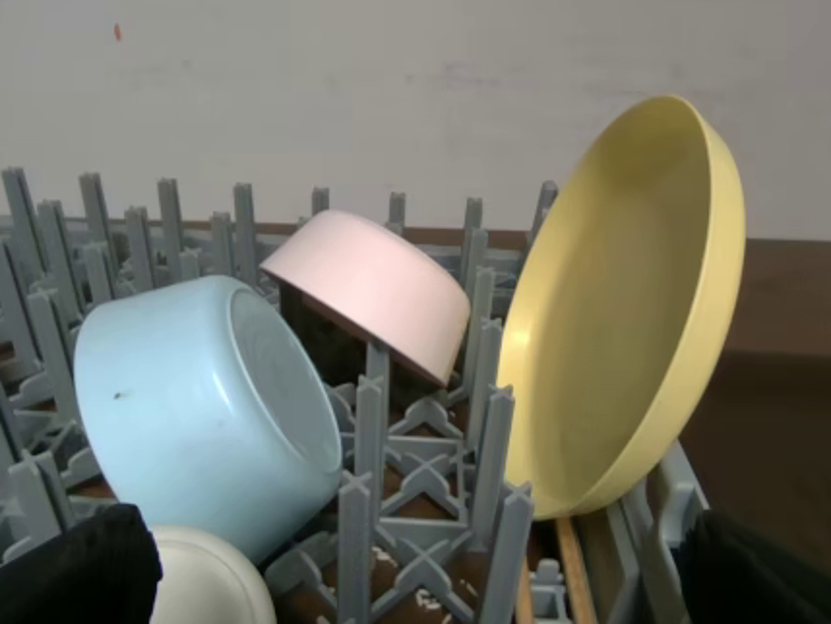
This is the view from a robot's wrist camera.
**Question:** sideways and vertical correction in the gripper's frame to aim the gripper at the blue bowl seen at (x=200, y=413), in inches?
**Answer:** 2.7 in to the left, 1.7 in down.

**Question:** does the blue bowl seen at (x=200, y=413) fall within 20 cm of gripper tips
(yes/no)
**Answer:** Yes.

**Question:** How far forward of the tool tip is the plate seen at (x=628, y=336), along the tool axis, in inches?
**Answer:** ~6.5 in.

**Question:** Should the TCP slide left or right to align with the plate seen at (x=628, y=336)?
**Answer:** Right.

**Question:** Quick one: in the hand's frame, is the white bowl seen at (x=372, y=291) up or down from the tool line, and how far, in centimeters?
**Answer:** 4.5 cm down.

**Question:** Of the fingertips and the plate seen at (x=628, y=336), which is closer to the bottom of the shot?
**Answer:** The fingertips.

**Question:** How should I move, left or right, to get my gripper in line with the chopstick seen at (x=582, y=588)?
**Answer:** Right.

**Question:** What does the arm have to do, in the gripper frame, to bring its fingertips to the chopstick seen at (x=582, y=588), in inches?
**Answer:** 2.6 in to the right, 5.5 in down, 4.4 in forward.

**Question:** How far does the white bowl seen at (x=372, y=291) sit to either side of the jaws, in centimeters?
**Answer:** 2.1 cm to the left.

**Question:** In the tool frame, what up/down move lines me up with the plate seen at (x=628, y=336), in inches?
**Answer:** 2.1 in down.

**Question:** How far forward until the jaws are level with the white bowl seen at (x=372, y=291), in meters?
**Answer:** ~0.194 m.

